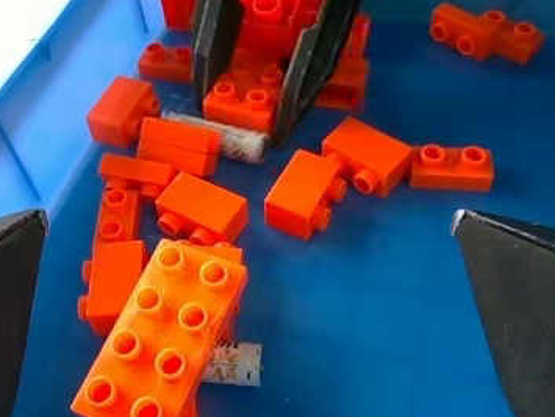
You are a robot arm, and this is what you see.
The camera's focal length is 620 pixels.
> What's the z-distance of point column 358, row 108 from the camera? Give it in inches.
About 11 inches from the camera.
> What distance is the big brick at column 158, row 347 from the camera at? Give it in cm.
It's 18 centimeters away.
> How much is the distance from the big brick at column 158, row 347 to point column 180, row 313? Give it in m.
Roughly 0.01 meters.
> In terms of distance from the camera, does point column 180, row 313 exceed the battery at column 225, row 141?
no
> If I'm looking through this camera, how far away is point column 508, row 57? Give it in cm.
Close to 29 centimeters.
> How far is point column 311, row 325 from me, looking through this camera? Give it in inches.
It's roughly 8 inches from the lens.
